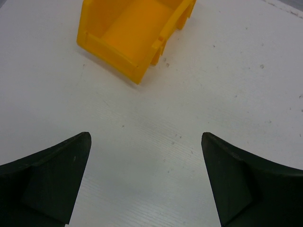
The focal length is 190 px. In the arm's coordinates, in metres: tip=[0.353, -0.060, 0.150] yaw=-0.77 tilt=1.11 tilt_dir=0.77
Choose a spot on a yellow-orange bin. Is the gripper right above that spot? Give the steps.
Yellow-orange bin: at (133, 33)
Where the gripper would land: (140, 155)
Offset right in the image: about -0.019 m
Offset up in the image: about 0.213 m
Image right, in the arm's axes = (cos(yaw), sin(yaw)) = (cos(-0.77), sin(-0.77)) = (0.718, -0.696)
Image up, in the arm's axes = (-sin(yaw), cos(yaw)) = (0.696, 0.718)
Move = offset right * image right + offset up * image up = -0.019 * (0.718, -0.696) + 0.213 * (0.696, 0.718) = (0.135, 0.166) m
New position = tip + move = (0.353, -0.060) + (0.135, 0.166) = (0.488, 0.106) m
Distance to move = sqrt(0.135^2 + 0.166^2) = 0.214 m
Lined up (within 0.02 m)? 0.214 >= 0.02, so no
